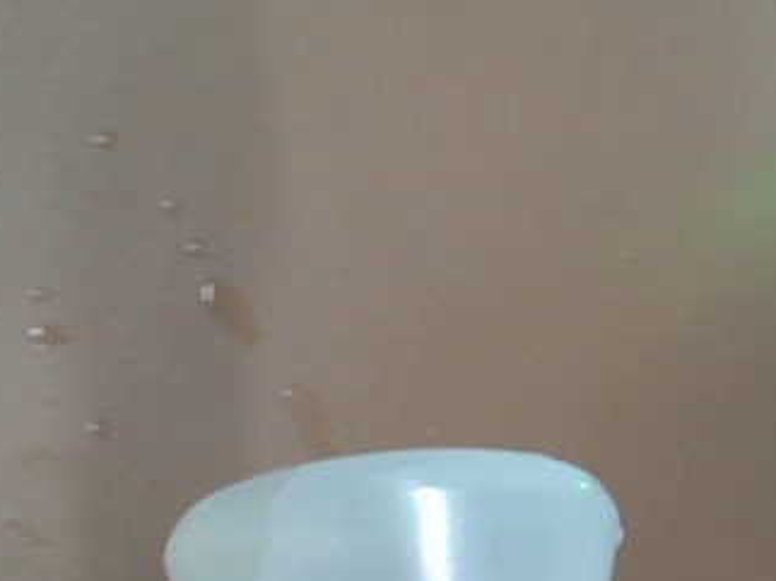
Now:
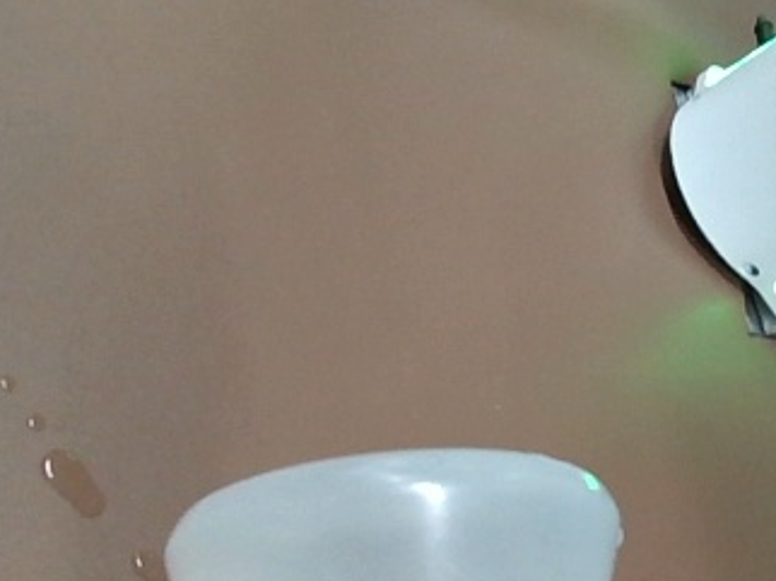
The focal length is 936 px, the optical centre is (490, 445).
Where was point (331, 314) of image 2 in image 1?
[476, 144]
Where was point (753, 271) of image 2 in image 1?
out of view
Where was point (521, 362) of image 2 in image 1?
[652, 205]
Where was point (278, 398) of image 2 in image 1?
[420, 233]
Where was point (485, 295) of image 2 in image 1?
[626, 129]
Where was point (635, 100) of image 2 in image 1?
out of view
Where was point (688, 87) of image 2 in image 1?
out of view
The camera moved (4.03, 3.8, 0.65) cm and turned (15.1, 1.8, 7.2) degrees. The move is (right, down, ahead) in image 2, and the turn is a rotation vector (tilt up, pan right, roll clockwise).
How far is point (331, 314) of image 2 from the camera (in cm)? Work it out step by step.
In image 1: (476, 144)
Lens distortion: small
Corrected for the turn = (476, 144) rotated by (-15.1, -1.8, -7.2) degrees = (427, 405)
Disparity in x = 427 - 331 = 96 px
Pixels from centre = 427 - 490 = -63 px
Depth = (focal length * move right - pixels from centre * move ahead) / disparity = (936 * 4.03 - (-63) * 0.65) / 96 = (3772.08 - (-40.95)) / 96 = 3813.03 / 96 = 39.7 cm
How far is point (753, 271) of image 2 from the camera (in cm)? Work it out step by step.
In image 1: out of view, so can't triangulate
Depth by eye ≈ 56.3 cm
